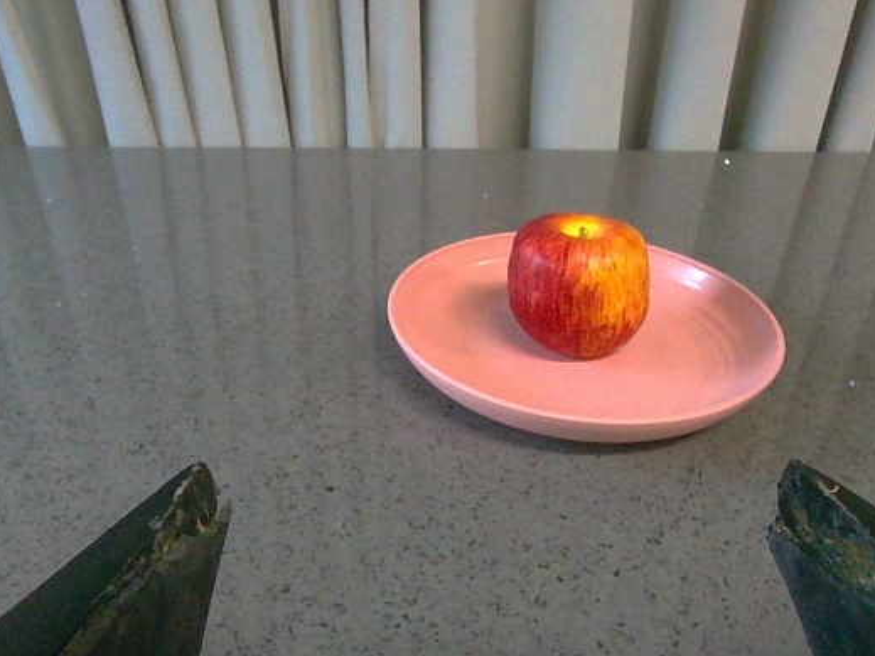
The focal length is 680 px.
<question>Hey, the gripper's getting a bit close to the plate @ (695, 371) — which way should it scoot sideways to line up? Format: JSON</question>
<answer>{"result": "right"}</answer>
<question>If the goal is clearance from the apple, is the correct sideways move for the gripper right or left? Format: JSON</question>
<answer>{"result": "left"}</answer>
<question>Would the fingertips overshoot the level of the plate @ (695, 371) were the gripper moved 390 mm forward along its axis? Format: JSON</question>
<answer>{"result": true}</answer>
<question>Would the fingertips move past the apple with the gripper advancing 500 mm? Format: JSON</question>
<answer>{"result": true}</answer>
